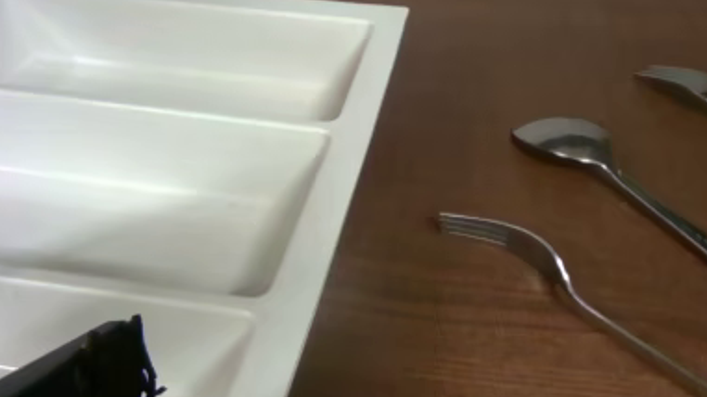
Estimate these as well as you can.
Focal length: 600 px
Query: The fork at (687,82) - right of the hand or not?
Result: Yes.
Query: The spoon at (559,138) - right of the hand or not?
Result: Yes.
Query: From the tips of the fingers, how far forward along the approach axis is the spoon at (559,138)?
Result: 25.2 cm.
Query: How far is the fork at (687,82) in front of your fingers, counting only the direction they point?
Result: 31.1 cm.
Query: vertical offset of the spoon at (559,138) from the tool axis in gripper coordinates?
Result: Down: 7.9 cm.
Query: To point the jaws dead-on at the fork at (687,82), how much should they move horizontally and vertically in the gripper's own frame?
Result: Right: 17.2 cm; down: 6.5 cm.
